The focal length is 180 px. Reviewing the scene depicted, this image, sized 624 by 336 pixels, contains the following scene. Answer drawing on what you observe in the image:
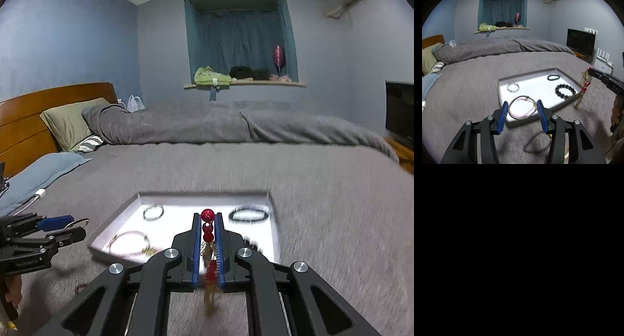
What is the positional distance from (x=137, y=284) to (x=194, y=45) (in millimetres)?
2736

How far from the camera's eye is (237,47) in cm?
238.2

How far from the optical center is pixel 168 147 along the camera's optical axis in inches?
32.05

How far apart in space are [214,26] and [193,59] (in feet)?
3.056

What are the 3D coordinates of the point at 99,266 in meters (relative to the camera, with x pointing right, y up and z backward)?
(-0.174, -0.157, -0.216)

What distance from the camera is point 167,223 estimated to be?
326 millimetres

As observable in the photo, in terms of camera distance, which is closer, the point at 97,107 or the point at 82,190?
the point at 82,190

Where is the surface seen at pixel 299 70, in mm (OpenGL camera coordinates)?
(1202, 1281, -1835)

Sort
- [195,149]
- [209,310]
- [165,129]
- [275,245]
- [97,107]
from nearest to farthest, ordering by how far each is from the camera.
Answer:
[209,310]
[275,245]
[195,149]
[165,129]
[97,107]

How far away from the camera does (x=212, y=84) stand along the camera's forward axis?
7.012 feet

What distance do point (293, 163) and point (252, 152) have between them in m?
0.174

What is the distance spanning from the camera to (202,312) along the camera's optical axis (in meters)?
0.150

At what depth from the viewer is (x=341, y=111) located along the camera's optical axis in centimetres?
185.9

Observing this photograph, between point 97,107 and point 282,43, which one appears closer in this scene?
point 97,107

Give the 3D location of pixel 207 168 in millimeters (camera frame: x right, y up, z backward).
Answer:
(1, -2, -551)

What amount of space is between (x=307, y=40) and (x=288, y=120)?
1975mm

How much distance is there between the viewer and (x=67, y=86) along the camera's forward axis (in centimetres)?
105.8

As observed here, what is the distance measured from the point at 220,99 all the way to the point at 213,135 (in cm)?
163.0

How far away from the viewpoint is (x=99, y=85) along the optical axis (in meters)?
1.443

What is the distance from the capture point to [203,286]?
0.602 ft

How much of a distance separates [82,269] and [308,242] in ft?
1.208

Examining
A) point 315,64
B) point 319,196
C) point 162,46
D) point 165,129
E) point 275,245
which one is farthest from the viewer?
point 162,46
